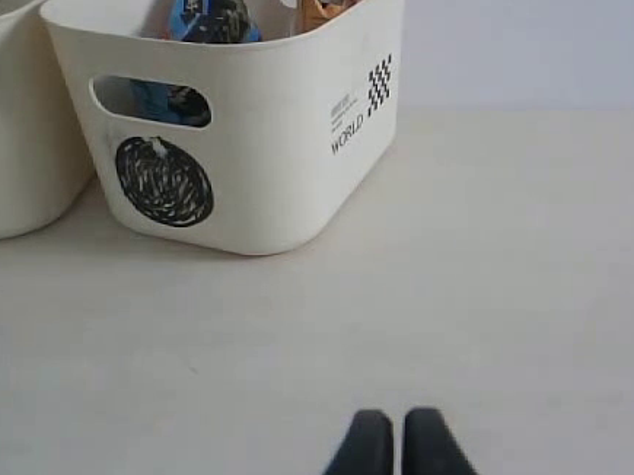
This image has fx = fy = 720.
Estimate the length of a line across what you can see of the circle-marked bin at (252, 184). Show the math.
True size ≈ 22.9 cm
Edge pixels: (75, 101), (395, 101)
Size in the image = 395 - 75 = 320 px
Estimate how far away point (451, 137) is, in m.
0.62
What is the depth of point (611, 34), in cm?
62.3
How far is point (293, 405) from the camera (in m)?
0.36
